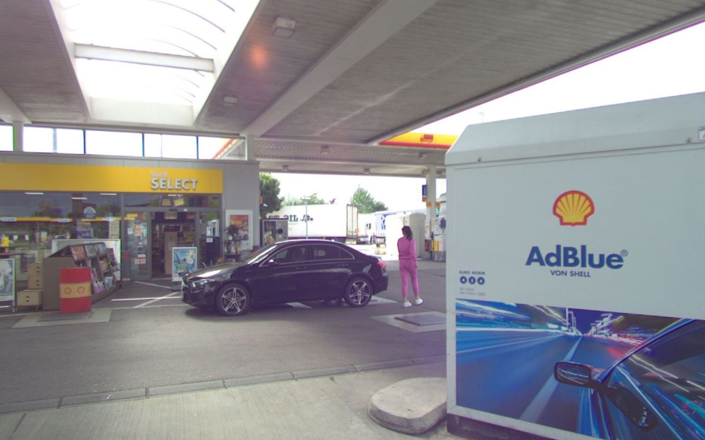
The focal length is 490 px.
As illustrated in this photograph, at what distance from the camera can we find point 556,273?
331cm

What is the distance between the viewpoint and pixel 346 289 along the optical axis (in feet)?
34.3

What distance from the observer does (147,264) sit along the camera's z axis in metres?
15.6

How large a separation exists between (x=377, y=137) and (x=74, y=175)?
10.6 metres

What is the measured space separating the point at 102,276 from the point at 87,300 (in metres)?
2.58

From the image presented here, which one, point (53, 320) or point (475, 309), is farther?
point (475, 309)

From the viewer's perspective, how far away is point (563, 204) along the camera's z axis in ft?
10.9

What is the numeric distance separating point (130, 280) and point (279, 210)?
30407 millimetres

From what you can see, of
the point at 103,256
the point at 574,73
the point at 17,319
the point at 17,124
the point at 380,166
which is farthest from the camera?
the point at 380,166

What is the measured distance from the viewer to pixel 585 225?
3208mm

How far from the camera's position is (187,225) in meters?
21.9

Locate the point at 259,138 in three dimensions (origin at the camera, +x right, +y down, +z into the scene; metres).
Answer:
(-3.43, -2.91, 17.68)

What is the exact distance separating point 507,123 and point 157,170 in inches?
566

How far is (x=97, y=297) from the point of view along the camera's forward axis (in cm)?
1116

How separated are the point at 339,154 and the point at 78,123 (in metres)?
10.9

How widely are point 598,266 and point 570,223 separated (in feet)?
1.02

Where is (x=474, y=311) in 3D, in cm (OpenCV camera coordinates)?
(240, 177, 981)

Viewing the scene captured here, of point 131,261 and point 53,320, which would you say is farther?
point 131,261

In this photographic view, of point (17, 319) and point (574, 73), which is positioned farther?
point (17, 319)

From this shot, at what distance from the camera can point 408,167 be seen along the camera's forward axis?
26321 millimetres

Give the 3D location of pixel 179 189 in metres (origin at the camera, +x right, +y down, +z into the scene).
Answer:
(-5.80, -1.00, 16.03)

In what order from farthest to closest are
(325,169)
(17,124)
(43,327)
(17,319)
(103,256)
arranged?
(325,169) → (17,124) → (103,256) → (17,319) → (43,327)

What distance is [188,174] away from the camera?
53.1ft
